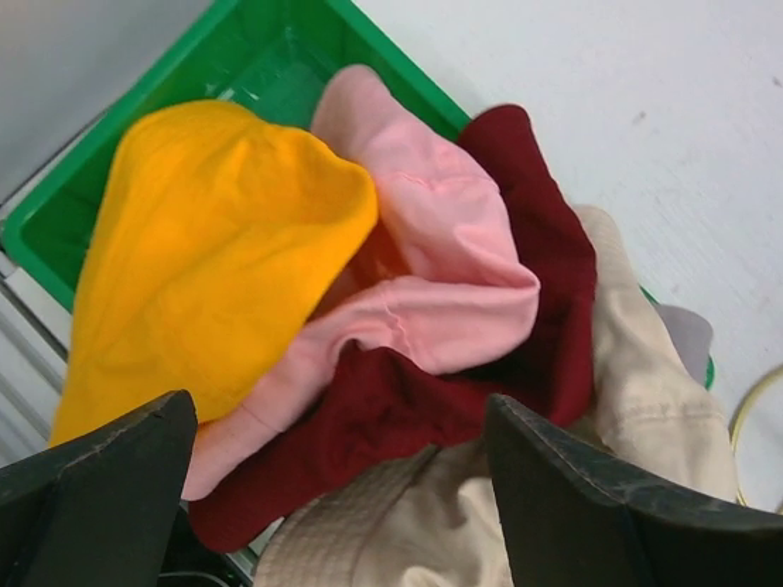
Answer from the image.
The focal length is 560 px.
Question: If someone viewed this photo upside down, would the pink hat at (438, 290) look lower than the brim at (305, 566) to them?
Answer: Yes

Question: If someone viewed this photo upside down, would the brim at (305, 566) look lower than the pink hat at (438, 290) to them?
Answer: No

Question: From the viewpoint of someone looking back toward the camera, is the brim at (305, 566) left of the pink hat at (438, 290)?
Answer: No

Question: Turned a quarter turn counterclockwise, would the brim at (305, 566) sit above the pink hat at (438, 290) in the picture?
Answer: No

